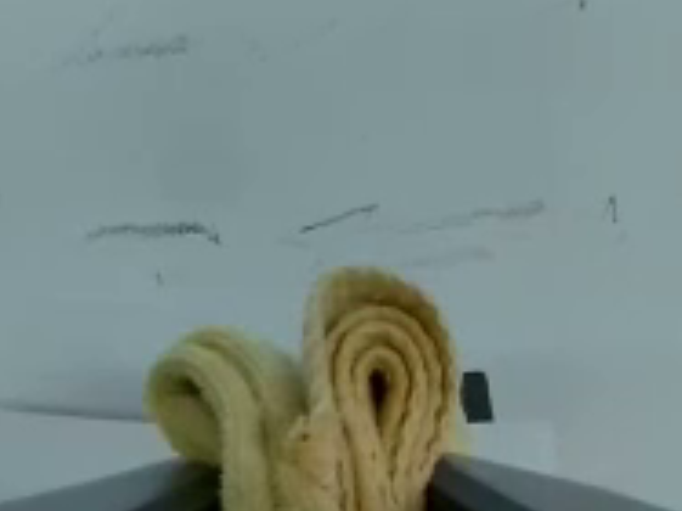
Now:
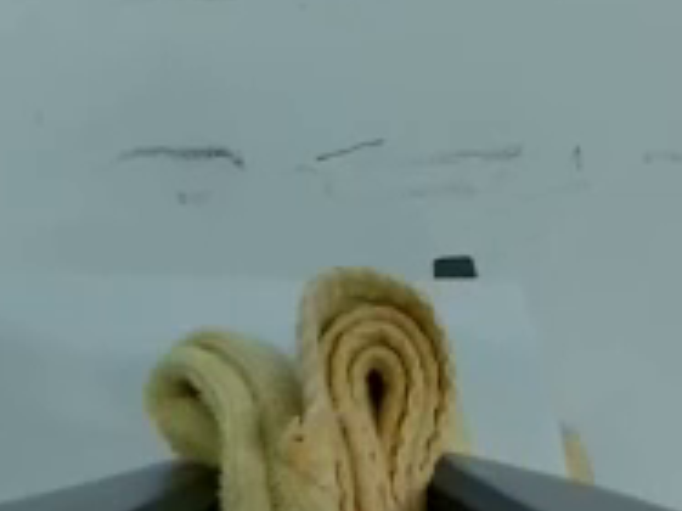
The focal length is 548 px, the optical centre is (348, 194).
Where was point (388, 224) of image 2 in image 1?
hidden
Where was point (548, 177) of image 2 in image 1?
[578, 232]
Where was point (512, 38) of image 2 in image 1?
[522, 73]
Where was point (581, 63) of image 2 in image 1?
[610, 97]
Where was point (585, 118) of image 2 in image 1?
[618, 162]
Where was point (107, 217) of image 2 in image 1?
[83, 299]
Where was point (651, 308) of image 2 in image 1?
out of view
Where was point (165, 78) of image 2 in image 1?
[122, 149]
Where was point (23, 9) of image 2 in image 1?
out of view
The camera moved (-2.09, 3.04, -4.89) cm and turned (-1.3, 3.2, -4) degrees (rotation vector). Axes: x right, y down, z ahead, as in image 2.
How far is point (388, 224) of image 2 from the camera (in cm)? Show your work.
In image 1: hidden, so can't triangulate
Depth ≈ 34.0 cm
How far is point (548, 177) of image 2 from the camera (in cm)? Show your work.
In image 1: (578, 232)
Lens distortion: too large to triangulate
Depth ≈ 31.4 cm
